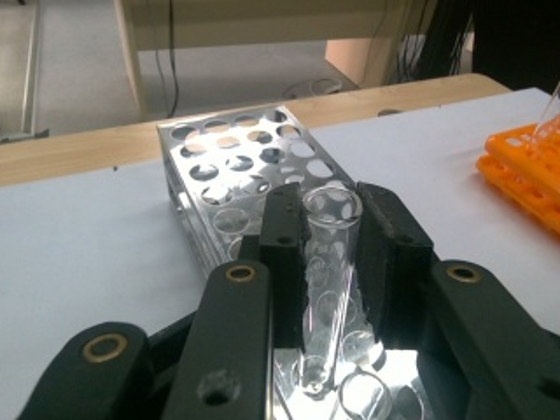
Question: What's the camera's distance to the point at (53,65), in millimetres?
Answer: ~2000 millimetres

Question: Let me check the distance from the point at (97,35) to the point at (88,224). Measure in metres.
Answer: ~2.498 metres

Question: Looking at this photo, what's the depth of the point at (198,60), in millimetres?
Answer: ~2173 millimetres

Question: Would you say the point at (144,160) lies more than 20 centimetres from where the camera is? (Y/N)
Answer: Y

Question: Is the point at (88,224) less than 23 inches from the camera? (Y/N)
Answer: Y

